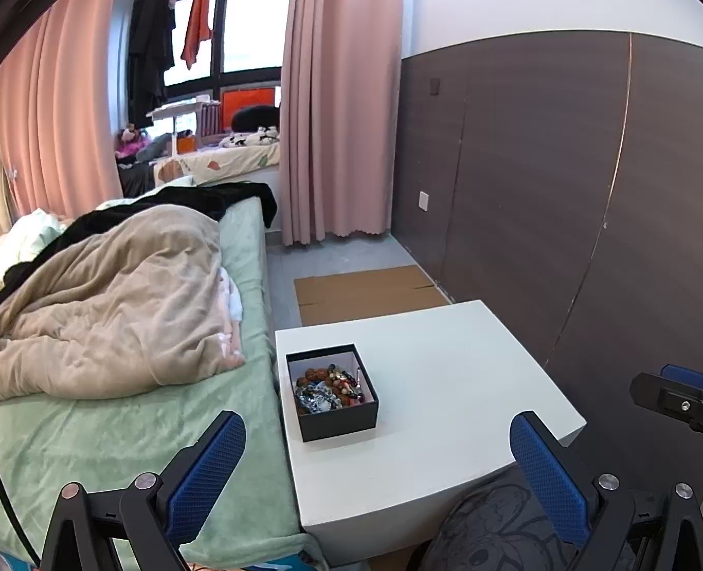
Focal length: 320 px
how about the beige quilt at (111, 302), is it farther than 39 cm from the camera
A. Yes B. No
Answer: A
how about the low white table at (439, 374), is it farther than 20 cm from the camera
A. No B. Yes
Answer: B
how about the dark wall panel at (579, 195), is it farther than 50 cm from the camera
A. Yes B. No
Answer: A
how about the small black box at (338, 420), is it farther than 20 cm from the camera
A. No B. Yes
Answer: B
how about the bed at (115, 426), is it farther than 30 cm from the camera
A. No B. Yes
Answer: B
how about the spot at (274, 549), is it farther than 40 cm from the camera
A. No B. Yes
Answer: A
